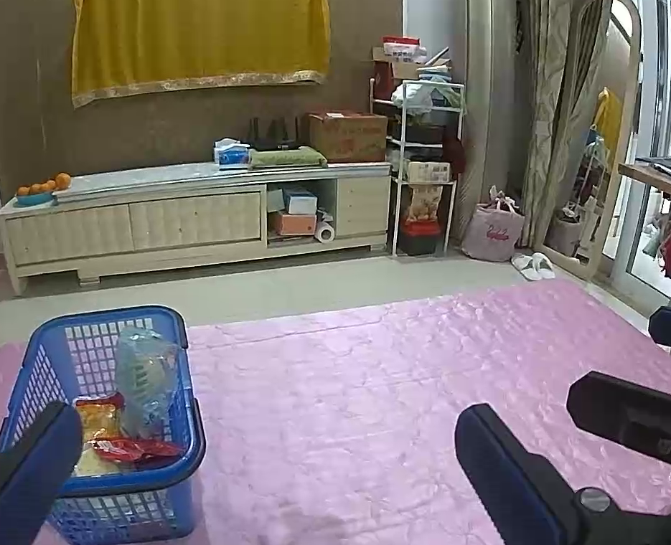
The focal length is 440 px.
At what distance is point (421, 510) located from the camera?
15.31 inches

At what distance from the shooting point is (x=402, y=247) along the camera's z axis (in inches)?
80.11

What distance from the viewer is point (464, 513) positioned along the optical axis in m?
0.384

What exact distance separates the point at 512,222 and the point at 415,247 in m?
0.491

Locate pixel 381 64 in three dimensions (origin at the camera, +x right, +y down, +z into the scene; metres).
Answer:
(0.245, -0.981, 1.919)

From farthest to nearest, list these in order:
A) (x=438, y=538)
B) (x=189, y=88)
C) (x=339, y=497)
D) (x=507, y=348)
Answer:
1. (x=189, y=88)
2. (x=507, y=348)
3. (x=339, y=497)
4. (x=438, y=538)

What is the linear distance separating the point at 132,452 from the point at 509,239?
1974mm

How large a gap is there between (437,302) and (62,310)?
137.0 centimetres

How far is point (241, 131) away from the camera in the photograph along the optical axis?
192.3cm

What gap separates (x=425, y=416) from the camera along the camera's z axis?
51.8cm

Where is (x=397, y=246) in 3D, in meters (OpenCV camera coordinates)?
(0.296, -0.122, 2.060)

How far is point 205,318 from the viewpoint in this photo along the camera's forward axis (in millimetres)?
1469

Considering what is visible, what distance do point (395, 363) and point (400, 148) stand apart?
141.0 cm

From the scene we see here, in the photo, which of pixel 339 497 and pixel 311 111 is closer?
pixel 339 497

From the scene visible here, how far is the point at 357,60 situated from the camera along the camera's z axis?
1967mm

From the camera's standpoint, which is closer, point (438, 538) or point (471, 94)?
point (438, 538)

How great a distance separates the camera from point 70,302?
1471mm

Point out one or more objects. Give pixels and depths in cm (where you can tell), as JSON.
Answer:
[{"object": "clear bluish bag", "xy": [148, 375]}, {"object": "blue plastic basket", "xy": [116, 511], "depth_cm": 27.6}, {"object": "pink-covered table", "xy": [367, 404], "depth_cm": 53.8}, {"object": "long TV cabinet", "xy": [188, 217], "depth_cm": 165.5}, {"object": "red packet", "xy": [138, 450], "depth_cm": 35.3}, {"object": "yellow-orange packet", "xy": [102, 425], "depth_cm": 42.8}]
